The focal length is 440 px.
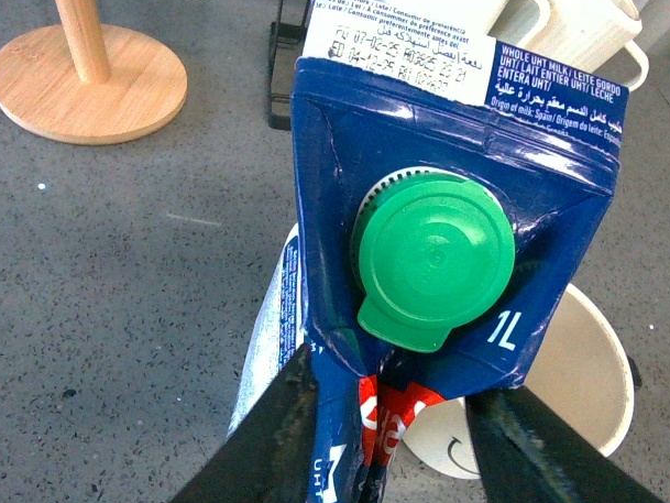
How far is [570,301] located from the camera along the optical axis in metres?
0.22

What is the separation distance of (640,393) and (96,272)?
0.37 metres

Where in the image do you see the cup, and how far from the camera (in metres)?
[580, 371], 0.213 metres

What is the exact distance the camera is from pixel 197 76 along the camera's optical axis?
380 mm

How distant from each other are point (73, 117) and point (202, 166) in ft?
0.30

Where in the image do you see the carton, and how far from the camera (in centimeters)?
(430, 161), 8.1 centimeters

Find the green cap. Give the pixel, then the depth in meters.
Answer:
[435,259], 0.078 meters

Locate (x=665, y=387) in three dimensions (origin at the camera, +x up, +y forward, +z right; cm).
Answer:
(-9.7, 30.5, 23.5)

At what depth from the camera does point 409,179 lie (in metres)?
0.08

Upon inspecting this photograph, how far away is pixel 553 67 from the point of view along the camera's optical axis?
8.6 cm

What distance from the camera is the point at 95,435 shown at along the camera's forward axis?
21.3 cm

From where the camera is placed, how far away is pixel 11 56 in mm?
325

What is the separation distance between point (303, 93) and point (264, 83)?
0.35m

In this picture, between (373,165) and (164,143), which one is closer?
(373,165)

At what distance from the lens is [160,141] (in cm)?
33.0

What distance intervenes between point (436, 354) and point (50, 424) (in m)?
0.21

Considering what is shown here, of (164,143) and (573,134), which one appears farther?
(164,143)

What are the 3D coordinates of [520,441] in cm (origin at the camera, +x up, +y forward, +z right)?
(-3.1, 7.0, 3.0)

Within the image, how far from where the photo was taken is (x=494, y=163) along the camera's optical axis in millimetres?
81

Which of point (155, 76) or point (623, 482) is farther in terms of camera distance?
point (155, 76)
